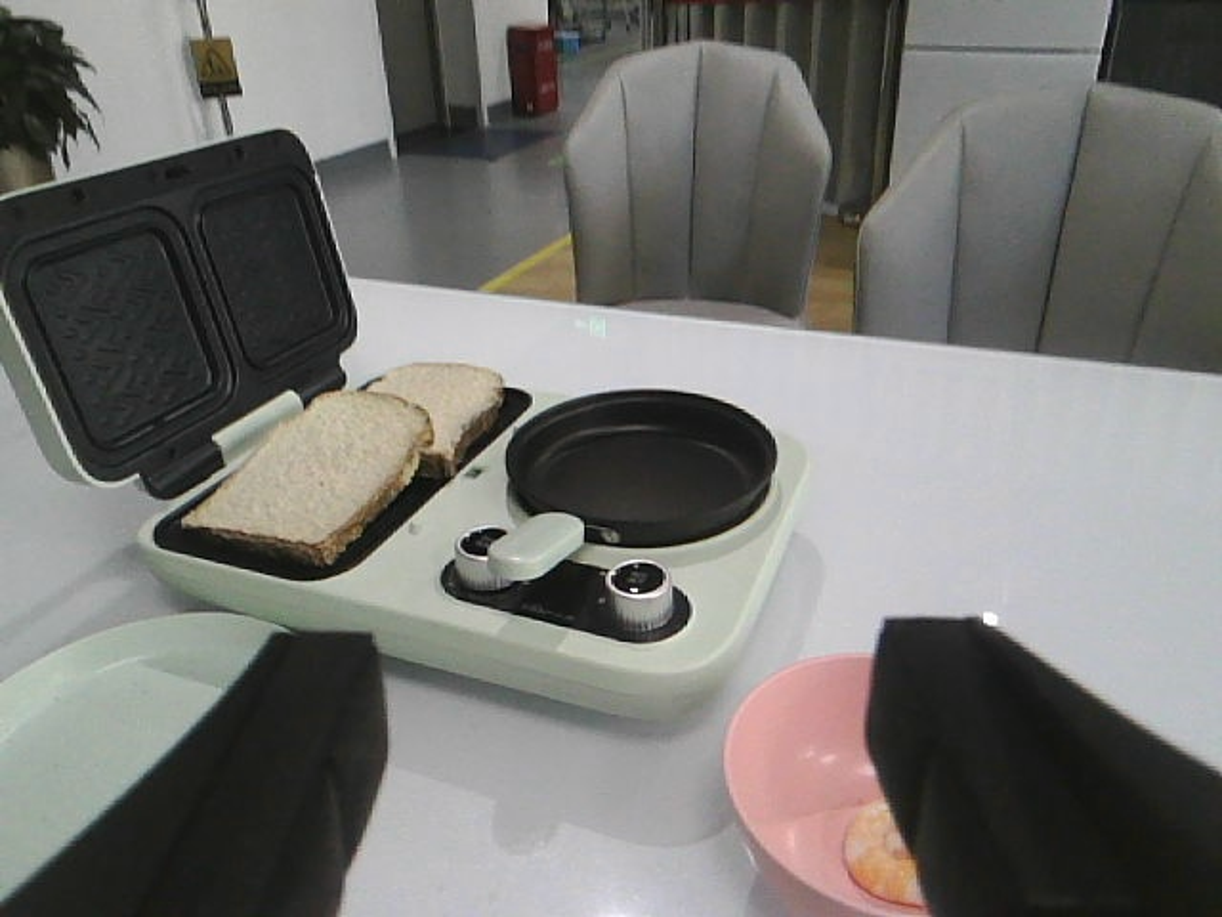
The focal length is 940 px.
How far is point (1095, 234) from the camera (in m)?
1.215
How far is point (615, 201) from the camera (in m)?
1.797
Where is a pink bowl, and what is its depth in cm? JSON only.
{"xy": [799, 772], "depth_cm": 41.2}
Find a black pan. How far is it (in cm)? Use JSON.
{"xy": [655, 467], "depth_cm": 58.8}
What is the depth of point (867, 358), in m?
0.869
